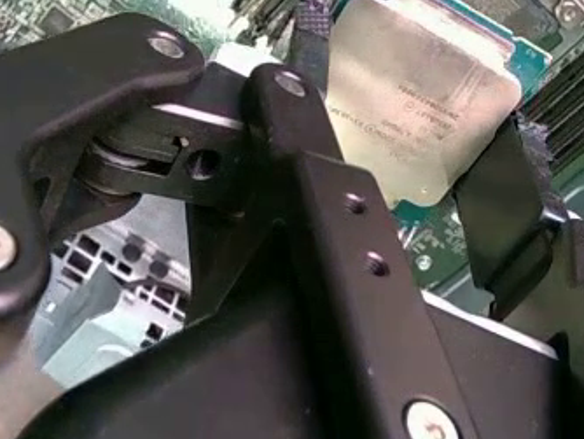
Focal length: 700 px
> closer one? the point at (534, 98) / the point at (528, 306)
The point at (528, 306).
> Depth reading at the cpu at (417, 100) (cm)?
Around 14.2 centimetres.
> What depth would a depth sensor at the camera report for the point at (299, 58) (cm)?
Around 12.4 centimetres.
> Is the point at (201, 63) nearer the camera than the point at (488, 434), or is it the reverse?
The point at (488, 434).
> Tell me the distance from the viewpoint to the point at (357, 140). (in cm)
Around 14.8 centimetres.
> In this picture, how far from the camera is the point at (542, 146) (cm)?
Around 14.2 centimetres.
